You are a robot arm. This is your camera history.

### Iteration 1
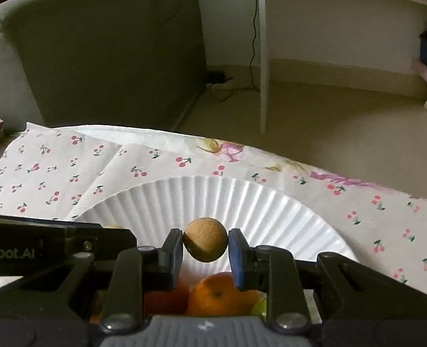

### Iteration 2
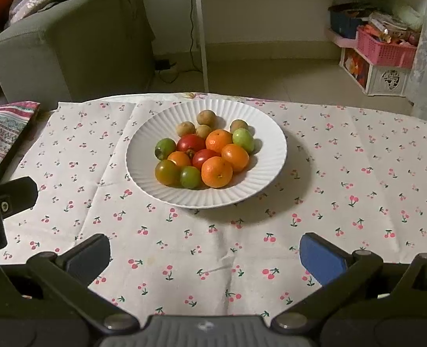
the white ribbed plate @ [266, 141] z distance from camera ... 39.3cm
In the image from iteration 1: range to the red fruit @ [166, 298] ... 15.5cm
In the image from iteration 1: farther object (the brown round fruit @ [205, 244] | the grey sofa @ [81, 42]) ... The grey sofa
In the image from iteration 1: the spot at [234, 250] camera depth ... 11.3cm
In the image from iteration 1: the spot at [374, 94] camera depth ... 103.9cm
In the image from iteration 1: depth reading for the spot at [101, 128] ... 35.1cm
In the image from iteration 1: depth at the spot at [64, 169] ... 30.7cm
